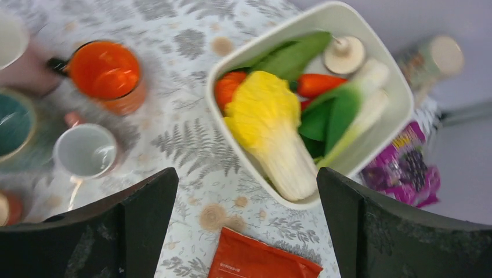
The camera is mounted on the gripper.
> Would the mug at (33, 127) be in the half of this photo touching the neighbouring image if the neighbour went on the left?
yes
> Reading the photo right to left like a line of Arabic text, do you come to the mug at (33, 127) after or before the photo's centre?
after
